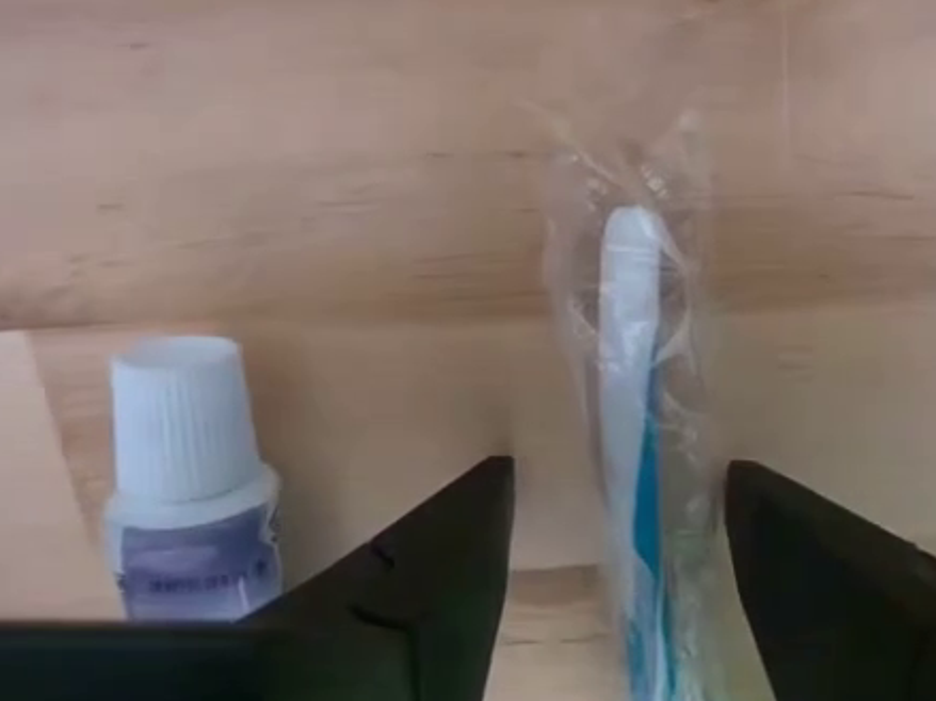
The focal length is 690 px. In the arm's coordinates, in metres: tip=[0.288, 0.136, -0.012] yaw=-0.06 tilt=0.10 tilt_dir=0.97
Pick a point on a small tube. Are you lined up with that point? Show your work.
Small tube: at (186, 491)
Going straight down, the gripper lands at: (636, 485)
Gap right in the picture ≈ -0.059 m
Gap up in the picture ≈ 0.009 m
Picture right, in the arm's axes = (cos(yaw), sin(yaw)) = (cos(-0.06), sin(-0.06)) = (0.998, -0.060)
Picture up, in the arm's axes = (-sin(yaw), cos(yaw)) = (0.060, 0.998)
Move = gap right × picture right + gap up × picture up = -0.059 × (0.998, -0.060) + 0.009 × (0.060, 0.998) = (-0.058, 0.013) m
Target = tip + move = (0.288, 0.136) + (-0.058, 0.013) = (0.230, 0.149) m
Length of the move = √((-0.058)² + 0.013²) = 0.059 m
Lined up (within 0.02 m)? 0.059 ≥ 0.02, so no
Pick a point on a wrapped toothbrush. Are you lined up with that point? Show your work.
Wrapped toothbrush: at (636, 408)
Going straight down, the gripper lands at: (636, 485)
Gap right in the picture ≈ -0.001 m
Gap up in the picture ≈ 0.014 m
Picture right, in the arm's axes = (cos(yaw), sin(yaw)) = (cos(-0.06), sin(-0.06)) = (0.998, -0.060)
Picture up, in the arm's axes = (-sin(yaw), cos(yaw)) = (0.060, 0.998)
Move = gap right × picture right + gap up × picture up = -0.001 × (0.998, -0.060) + 0.014 × (0.060, 0.998) = (0.000, 0.014) m
Target = tip + move = (0.288, 0.136) + (0.000, 0.014) = (0.288, 0.150) m
Length of the move = √(0.000² + 0.014²) = 0.014 m
Lined up (within 0.02 m)? 0.014 < 0.02, so yes
